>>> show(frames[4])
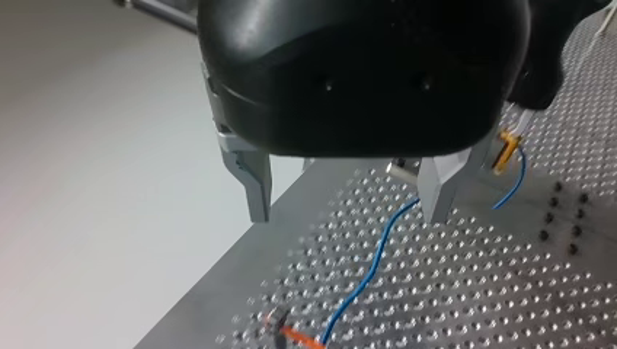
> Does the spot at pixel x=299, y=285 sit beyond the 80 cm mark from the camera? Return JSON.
{"estimate": false}
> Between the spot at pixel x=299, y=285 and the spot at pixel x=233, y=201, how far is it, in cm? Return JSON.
{"estimate_cm": 13.3}
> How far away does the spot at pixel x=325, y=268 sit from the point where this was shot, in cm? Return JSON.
{"estimate_cm": 41.3}
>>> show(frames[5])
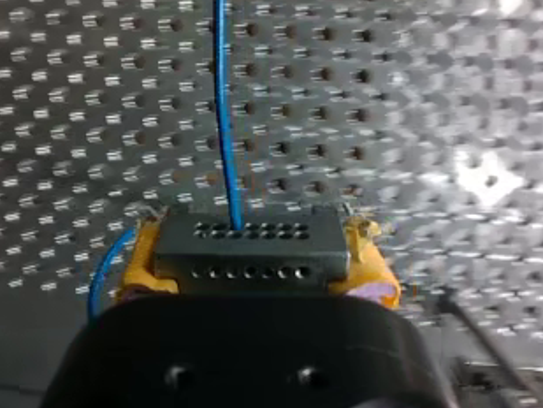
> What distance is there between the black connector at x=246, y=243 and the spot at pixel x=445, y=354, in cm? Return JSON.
{"estimate_cm": 22.6}
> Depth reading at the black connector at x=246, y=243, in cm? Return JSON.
{"estimate_cm": 11.9}
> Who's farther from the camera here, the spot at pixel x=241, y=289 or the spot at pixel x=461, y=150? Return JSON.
{"estimate": "spot at pixel x=461, y=150"}
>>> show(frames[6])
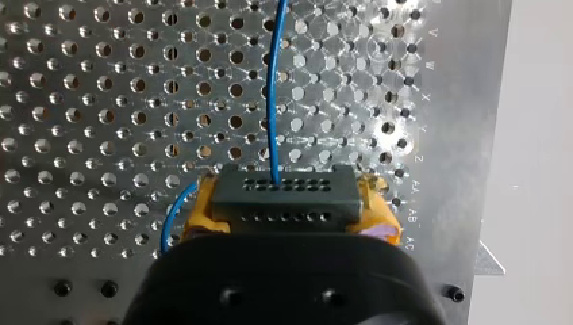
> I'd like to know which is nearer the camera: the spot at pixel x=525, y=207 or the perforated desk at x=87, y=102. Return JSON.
{"estimate": "perforated desk at x=87, y=102"}
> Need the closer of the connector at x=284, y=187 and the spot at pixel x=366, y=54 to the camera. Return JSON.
{"estimate": "connector at x=284, y=187"}
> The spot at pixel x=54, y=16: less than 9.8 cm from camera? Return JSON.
{"estimate": false}
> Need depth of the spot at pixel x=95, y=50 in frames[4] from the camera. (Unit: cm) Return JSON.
{"estimate_cm": 67.9}
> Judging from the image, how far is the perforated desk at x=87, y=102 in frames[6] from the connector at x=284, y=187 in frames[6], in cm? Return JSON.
{"estimate_cm": 18.7}
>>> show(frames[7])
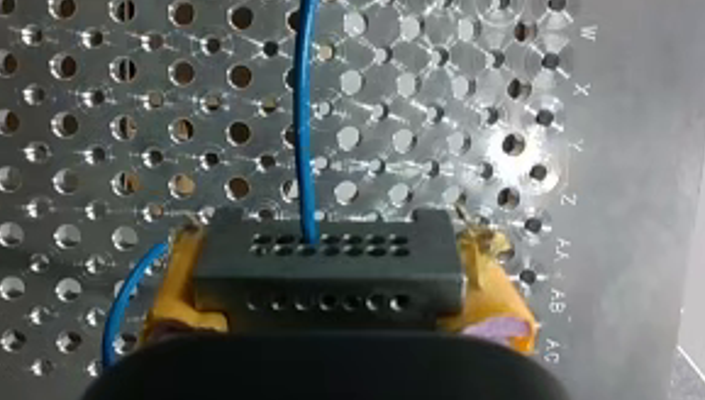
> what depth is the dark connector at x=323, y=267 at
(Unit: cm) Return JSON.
{"estimate_cm": 11.7}
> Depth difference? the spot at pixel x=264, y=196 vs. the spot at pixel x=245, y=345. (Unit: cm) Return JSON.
{"estimate_cm": 18.2}
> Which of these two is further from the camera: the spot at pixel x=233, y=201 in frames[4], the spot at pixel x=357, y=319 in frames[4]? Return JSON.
{"estimate": "spot at pixel x=233, y=201 in frames[4]"}
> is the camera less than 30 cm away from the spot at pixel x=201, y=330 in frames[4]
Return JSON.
{"estimate": false}
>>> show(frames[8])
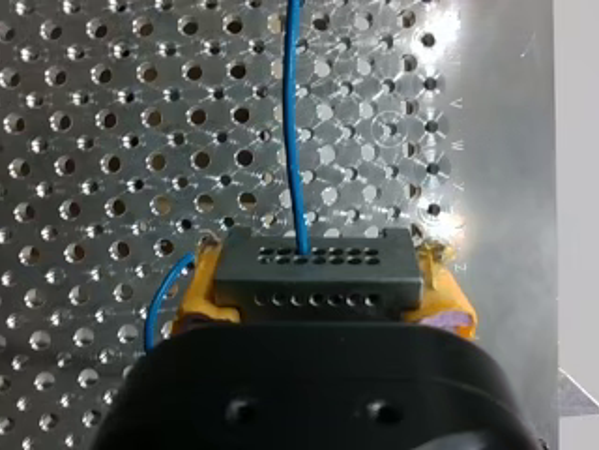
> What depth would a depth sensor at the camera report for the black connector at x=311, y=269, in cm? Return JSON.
{"estimate_cm": 11.9}
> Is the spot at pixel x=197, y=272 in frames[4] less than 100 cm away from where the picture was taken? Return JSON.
{"estimate": true}
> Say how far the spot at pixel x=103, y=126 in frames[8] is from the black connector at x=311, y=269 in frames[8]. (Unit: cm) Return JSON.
{"estimate_cm": 17.7}
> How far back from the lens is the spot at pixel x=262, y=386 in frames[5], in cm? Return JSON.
{"estimate_cm": 7.1}
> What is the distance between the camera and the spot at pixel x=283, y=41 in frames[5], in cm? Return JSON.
{"estimate_cm": 27.6}
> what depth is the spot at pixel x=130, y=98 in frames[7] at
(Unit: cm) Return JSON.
{"estimate_cm": 25.6}
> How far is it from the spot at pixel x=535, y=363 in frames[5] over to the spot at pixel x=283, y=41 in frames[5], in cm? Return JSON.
{"estimate_cm": 22.4}
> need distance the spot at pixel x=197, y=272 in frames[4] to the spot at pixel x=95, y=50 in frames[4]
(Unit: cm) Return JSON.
{"estimate_cm": 45.1}
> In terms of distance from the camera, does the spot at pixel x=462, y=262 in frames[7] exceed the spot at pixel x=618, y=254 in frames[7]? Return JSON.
{"estimate": false}
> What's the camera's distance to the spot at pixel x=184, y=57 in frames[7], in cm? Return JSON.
{"estimate_cm": 25.6}
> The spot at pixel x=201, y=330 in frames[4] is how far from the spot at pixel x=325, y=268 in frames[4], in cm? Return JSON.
{"estimate_cm": 12.2}
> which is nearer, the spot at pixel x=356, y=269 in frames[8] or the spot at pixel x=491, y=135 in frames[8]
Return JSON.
{"estimate": "spot at pixel x=356, y=269 in frames[8]"}
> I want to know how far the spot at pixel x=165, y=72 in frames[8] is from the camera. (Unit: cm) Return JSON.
{"estimate_cm": 26.0}
